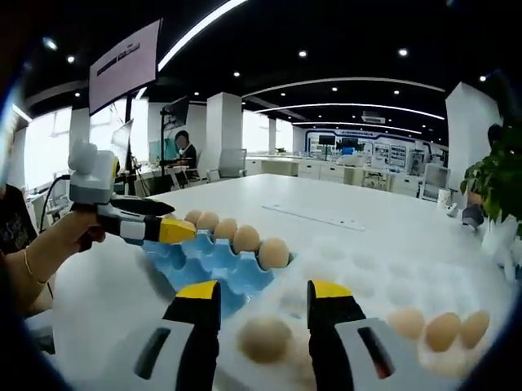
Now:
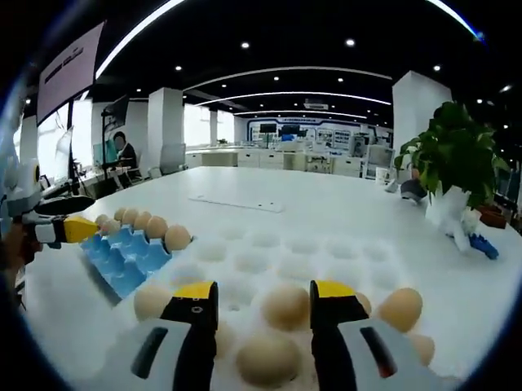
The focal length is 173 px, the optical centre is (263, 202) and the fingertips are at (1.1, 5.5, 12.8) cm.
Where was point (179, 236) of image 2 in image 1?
[279, 252]
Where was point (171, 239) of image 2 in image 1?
[268, 254]
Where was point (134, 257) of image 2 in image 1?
[224, 273]
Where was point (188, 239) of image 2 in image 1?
[287, 255]
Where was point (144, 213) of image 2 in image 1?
[228, 220]
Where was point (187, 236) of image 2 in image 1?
[286, 253]
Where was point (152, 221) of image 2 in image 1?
[240, 230]
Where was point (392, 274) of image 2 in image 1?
[466, 300]
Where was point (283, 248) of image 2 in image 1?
[384, 272]
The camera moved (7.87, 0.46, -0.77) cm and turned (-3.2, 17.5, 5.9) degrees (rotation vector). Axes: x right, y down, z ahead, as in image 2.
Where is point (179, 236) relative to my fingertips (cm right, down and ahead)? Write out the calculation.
In image 1: (279, 252)
Lens distortion: too large to triangulate
Depth ~ 21.7 cm
Right of the camera ~ -11.7 cm
Down from the camera ~ 4.8 cm
From the fingertips = (right, down, depth) - fingertips = (-11.7, 4.8, 21.7) - (1.1, 5.5, 12.8) = (-12.8, -0.7, 8.9) cm
Would closing now pinch that exact spot? no
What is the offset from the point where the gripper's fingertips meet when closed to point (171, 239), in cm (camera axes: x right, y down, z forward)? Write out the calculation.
In image 1: (268, 254)
Lens distortion: too large to triangulate
Depth ~ 21.5 cm
Right of the camera ~ -13.0 cm
Down from the camera ~ 5.2 cm
From the fingertips = (right, down, depth) - fingertips = (-13.0, 5.2, 21.5) - (1.1, 5.5, 12.8) = (-14.1, -0.3, 8.7) cm
Would closing now pinch that exact spot? no
